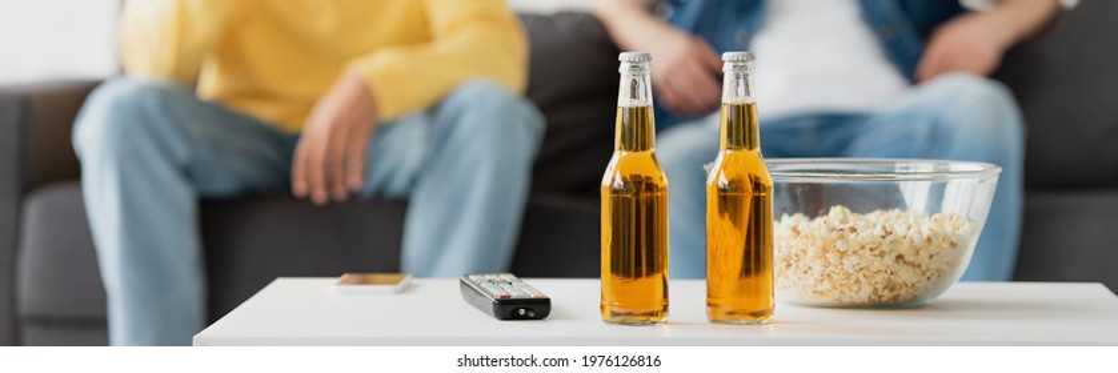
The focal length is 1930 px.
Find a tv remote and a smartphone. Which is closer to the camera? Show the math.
Tv remote: at (504, 296), depth ≈ 169.7 cm
Smartphone: at (372, 283), depth ≈ 189.8 cm
Depths: 169.7 < 189.8
Closer: tv remote
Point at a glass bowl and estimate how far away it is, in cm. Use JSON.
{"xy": [874, 228], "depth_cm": 173.3}
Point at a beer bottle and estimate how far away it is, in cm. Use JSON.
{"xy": [633, 207], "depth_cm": 163.4}
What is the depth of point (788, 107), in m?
2.841
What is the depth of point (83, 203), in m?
2.814
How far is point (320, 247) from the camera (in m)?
2.771
